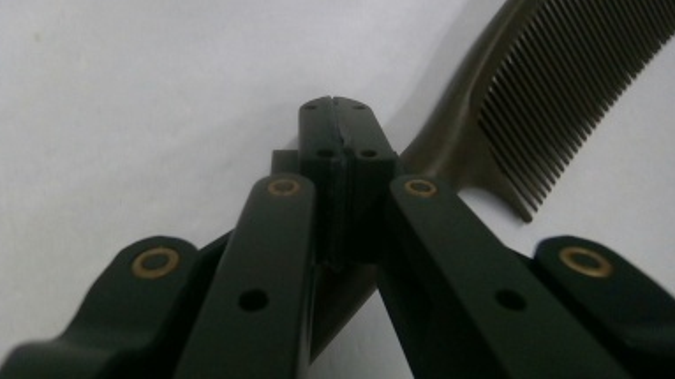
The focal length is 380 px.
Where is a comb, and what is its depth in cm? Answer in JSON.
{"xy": [584, 23], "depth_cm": 11.2}
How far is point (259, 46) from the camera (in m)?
0.108
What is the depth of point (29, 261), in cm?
9.5
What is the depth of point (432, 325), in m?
0.062
